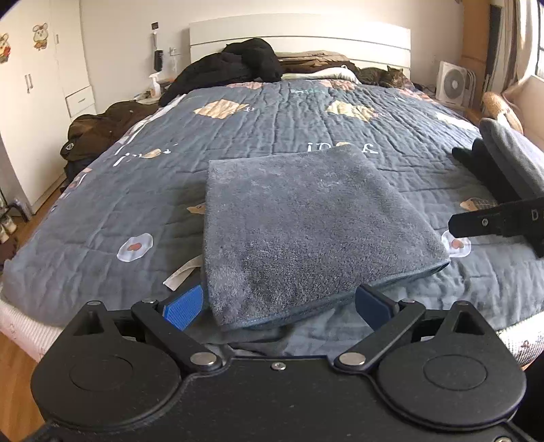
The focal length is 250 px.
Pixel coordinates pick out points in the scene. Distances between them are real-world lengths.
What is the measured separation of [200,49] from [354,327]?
2.037 meters

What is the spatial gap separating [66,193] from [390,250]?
30.44 inches

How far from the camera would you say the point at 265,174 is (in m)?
0.444

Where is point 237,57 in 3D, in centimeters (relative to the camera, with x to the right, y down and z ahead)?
(-25.6, -106.3, 135.3)

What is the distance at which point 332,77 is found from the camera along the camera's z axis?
1.420m

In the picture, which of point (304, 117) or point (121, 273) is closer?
point (121, 273)

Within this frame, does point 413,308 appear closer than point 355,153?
Yes

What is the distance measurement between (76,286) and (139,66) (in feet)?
7.087

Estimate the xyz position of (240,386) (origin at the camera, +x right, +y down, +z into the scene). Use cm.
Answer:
(-0.9, 4.0, 5.2)

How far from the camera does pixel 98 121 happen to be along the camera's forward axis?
1035 millimetres

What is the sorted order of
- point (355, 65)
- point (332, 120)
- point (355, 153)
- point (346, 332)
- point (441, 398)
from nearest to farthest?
point (441, 398)
point (346, 332)
point (355, 153)
point (332, 120)
point (355, 65)

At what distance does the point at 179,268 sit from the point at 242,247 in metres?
0.106

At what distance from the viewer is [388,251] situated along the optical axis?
0.295 m

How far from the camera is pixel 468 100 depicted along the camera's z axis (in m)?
1.414

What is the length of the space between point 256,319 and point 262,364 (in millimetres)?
210

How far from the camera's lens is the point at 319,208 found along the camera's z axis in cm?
36.6

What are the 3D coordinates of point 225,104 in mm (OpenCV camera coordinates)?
(-222, -509, 983)

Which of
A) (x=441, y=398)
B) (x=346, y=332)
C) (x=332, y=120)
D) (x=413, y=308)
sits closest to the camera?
(x=441, y=398)

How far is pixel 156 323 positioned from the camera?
0.078 meters

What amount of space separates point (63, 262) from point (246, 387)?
0.488 m

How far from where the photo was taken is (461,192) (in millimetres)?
480

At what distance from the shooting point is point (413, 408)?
3.9 centimetres

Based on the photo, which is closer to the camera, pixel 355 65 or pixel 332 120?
pixel 332 120
